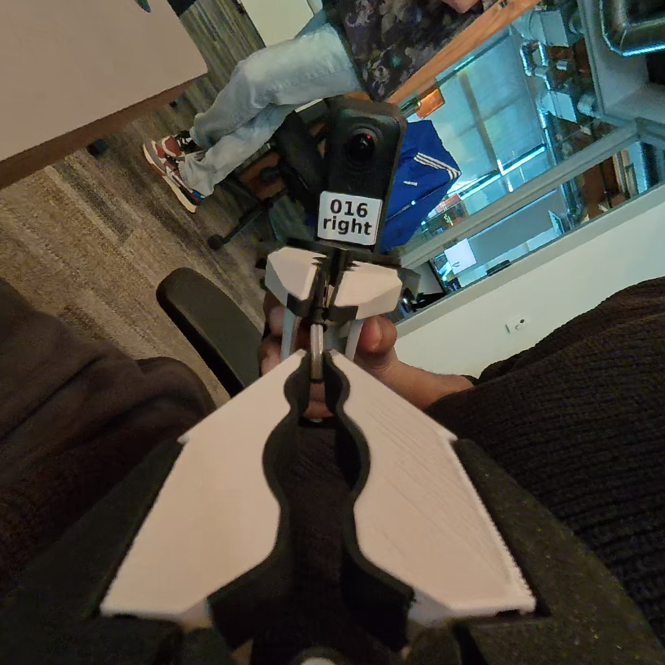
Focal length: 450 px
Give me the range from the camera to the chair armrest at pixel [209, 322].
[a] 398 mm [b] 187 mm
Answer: a
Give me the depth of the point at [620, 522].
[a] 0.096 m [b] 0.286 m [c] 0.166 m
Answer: c
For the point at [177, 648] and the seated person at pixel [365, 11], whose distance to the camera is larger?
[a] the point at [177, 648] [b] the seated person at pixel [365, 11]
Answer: b
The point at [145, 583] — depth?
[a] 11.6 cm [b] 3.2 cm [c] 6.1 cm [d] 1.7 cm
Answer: c
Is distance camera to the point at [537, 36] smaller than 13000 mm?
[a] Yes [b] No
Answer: a
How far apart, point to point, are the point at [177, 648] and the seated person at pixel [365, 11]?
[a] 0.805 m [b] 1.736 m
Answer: b
